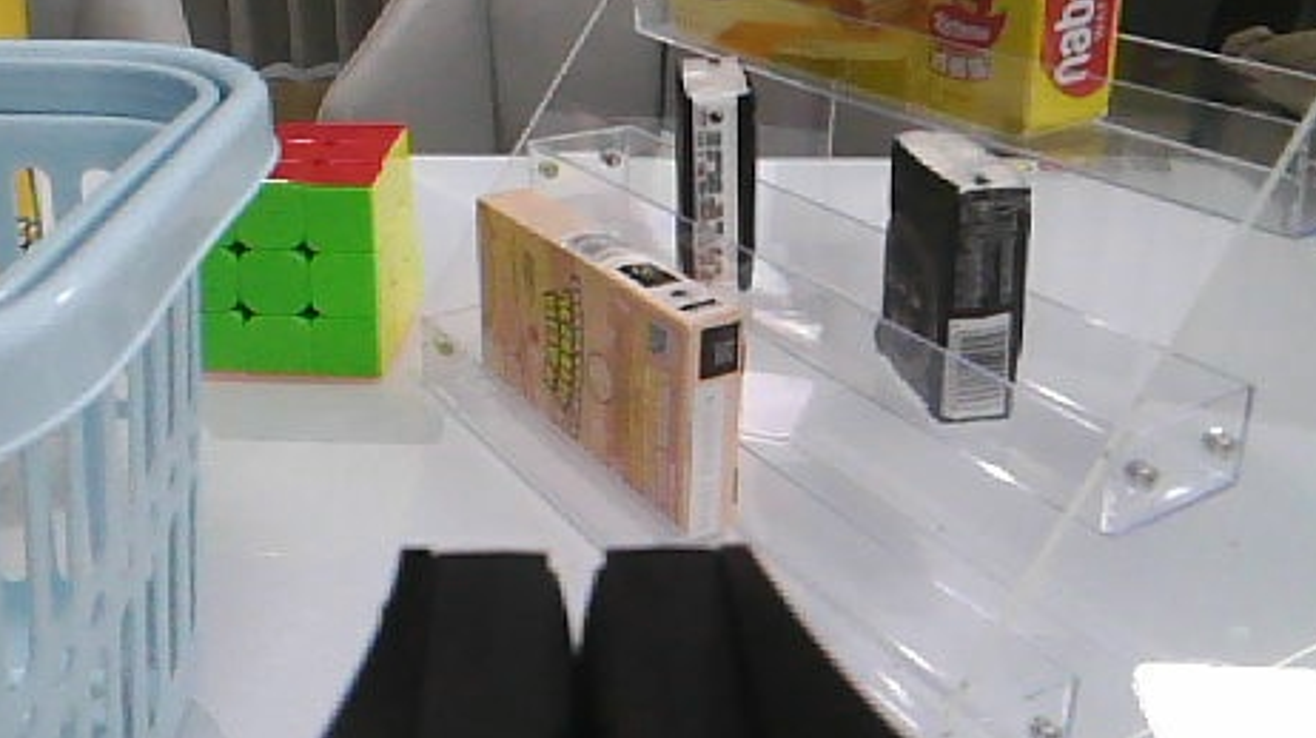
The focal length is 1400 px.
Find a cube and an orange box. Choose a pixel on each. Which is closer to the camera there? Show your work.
Cube: at (314, 249), depth ~ 59.2 cm
Orange box: at (602, 351), depth ~ 50.8 cm
Compare the depths: 50.8 < 59.2
Closer to the camera: orange box
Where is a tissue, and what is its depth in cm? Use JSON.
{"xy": [952, 274], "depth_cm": 40.4}
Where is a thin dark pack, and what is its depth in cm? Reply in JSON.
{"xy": [713, 178], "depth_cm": 49.5}
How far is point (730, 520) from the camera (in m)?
0.50
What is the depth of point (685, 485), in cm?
47.8
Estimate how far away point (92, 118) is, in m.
0.39
